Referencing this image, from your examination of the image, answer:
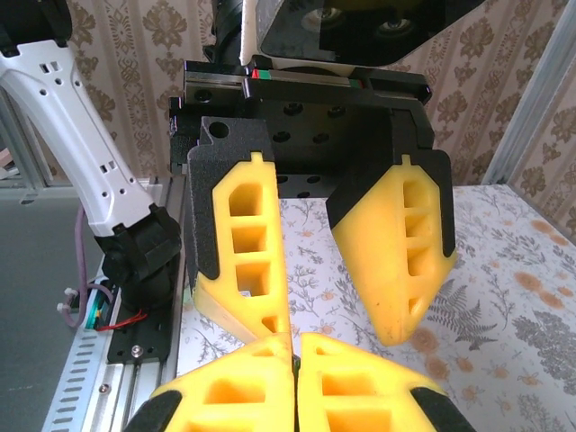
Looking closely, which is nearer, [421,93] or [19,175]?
[421,93]

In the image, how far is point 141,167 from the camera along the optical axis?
719 mm

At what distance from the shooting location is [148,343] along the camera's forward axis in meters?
0.436

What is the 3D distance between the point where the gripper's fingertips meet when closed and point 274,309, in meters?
0.015

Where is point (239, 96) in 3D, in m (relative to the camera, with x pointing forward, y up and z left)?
(0.121, 0.041, 0.018)

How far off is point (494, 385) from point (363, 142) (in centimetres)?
43.5

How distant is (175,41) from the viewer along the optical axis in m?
0.585

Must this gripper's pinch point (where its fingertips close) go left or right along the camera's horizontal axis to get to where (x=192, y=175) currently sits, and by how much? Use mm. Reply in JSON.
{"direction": "left", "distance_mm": 30}

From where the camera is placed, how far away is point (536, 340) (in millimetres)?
483

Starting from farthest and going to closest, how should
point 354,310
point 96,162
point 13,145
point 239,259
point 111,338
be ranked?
point 13,145, point 354,310, point 111,338, point 96,162, point 239,259

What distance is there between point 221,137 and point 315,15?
0.045 metres

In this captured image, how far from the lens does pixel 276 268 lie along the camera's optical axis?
105mm

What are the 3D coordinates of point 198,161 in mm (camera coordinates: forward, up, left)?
(102, 16, 27)

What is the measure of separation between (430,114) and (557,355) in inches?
19.59

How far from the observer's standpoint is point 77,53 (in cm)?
57.3

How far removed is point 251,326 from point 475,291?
545 millimetres

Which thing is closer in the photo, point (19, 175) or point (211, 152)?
point (211, 152)

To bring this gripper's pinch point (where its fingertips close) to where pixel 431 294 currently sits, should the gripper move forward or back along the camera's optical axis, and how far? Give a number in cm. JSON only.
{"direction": "forward", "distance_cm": 3.0}

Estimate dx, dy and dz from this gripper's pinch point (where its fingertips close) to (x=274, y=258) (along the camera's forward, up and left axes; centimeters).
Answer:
(1.2, 2.3, 0.6)

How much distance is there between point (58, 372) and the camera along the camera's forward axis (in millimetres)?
408

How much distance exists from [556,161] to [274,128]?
0.830 m

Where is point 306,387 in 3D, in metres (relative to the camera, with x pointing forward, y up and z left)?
(0.064, -0.032, -0.003)

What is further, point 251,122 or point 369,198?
point 369,198

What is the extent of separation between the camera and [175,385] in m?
0.066

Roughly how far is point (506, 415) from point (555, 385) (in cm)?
9.0

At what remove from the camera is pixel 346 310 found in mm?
505

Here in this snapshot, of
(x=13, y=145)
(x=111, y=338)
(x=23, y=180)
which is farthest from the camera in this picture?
(x=23, y=180)
